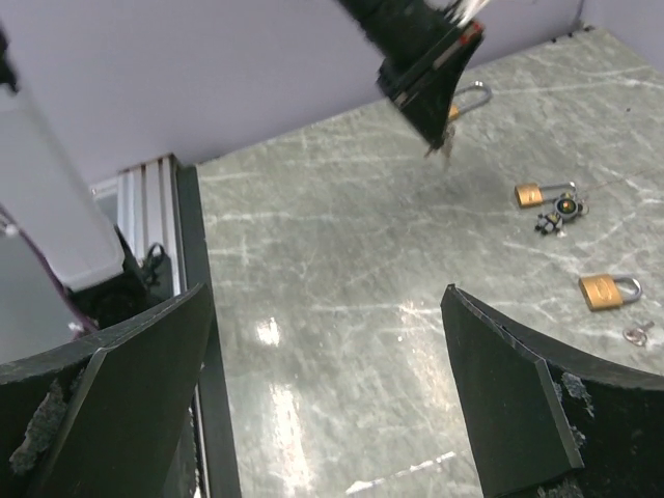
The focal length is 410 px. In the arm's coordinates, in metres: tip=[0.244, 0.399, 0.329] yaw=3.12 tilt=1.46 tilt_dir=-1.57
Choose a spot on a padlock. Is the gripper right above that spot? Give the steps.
Padlock: at (603, 295)
Spot straight below the gripper: (389, 434)
Offset right in the image ≈ 0.235 m
Offset up in the image ≈ 0.127 m
Image right, in the arm's axes = (cos(yaw), sin(yaw)) = (cos(3.12), sin(3.12)) = (-1.000, 0.022)
Image up, in the arm's axes = (-sin(yaw), cos(yaw)) = (-0.022, -1.000)
Move = offset right × image right + offset up × image up = 0.235 × (-1.000, 0.022) + 0.127 × (-0.022, -1.000) = (-0.238, -0.122) m
New position = tip + move = (0.244, 0.399) + (-0.238, -0.122) = (0.006, 0.277) m
Distance to move = √((-0.238)² + (-0.122)²) = 0.267 m
Lined up (within 0.02 m)? 0.267 ≥ 0.02, so no
